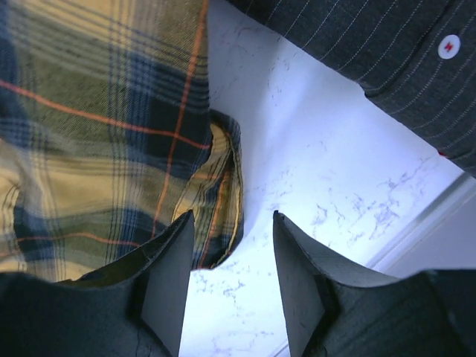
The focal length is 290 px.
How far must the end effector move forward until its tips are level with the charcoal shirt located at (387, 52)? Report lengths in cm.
Roughly 7.0cm ahead of the tips.

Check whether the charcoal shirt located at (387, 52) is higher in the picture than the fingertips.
Yes.

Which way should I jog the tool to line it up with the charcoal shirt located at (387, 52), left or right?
That's right.

